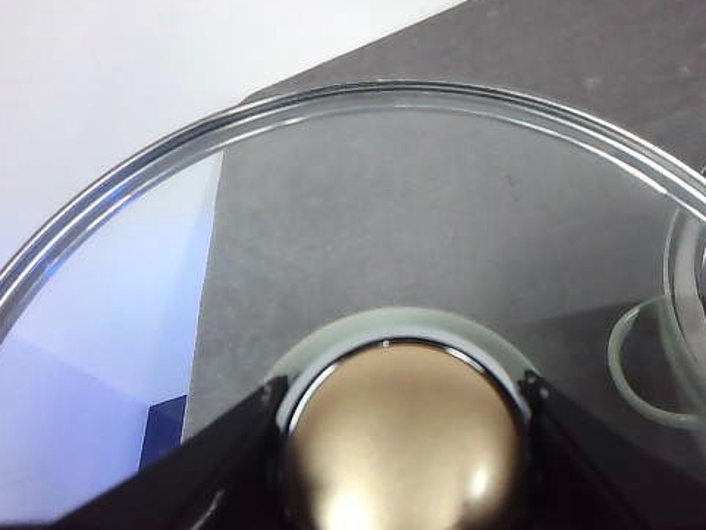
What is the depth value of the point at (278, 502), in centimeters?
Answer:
~11.1 centimeters
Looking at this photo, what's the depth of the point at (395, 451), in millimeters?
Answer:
~106 millimeters
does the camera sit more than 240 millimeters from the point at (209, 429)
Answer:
no
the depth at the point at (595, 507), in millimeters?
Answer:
~87 millimeters
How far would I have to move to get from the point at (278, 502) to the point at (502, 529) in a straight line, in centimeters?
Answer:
~3.7 centimeters
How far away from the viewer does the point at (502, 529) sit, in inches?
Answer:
~4.0 inches
